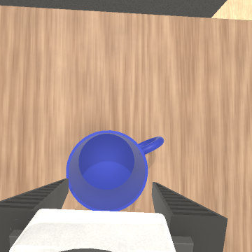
How far away from the viewer does the spot at (36,38) sit (m)? Roughly is fine. Tell me briefly.

The camera sees the spot at (36,38) at a depth of 0.29 metres.

How far away from the viewer does the spot at (134,47) sit (m)? Roughly is fine. Tell me briefly.

The camera sees the spot at (134,47) at a depth of 0.31 metres.

How far away from the viewer does the spot at (0,91) sit (m)? Roughly is fine. Tell me briefly.

The camera sees the spot at (0,91) at a depth of 0.28 metres.

How far away from the viewer does the mug located at (109,169) sit (m)? Roughly is fine. Tell me briefly.

The camera sees the mug located at (109,169) at a depth of 0.29 metres.

How far away from the viewer does the spot at (56,1) sit (m)? Roughly is fine. Tell me briefly.

The camera sees the spot at (56,1) at a depth of 0.68 metres.

